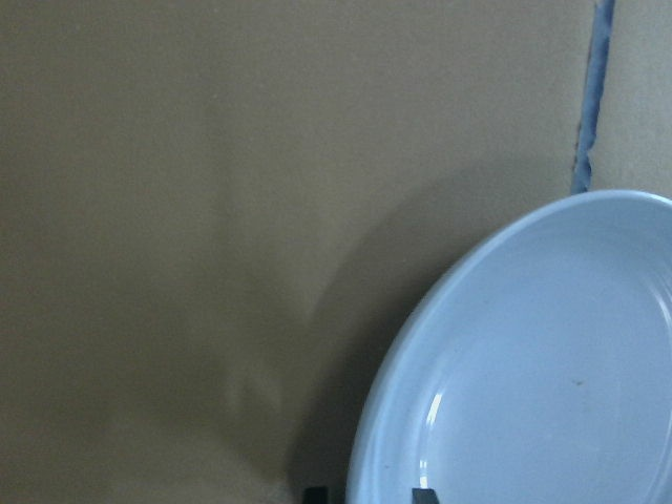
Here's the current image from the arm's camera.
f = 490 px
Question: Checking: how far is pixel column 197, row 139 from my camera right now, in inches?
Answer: About 5.5 in.

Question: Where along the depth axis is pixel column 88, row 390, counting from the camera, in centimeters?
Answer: About 13.6 cm.

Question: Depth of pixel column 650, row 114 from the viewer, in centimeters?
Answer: About 20.5 cm.

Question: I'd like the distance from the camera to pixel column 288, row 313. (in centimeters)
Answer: About 15.5 cm.

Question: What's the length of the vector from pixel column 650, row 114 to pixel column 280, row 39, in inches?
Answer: About 6.3 in.

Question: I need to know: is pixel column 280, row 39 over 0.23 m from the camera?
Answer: No.

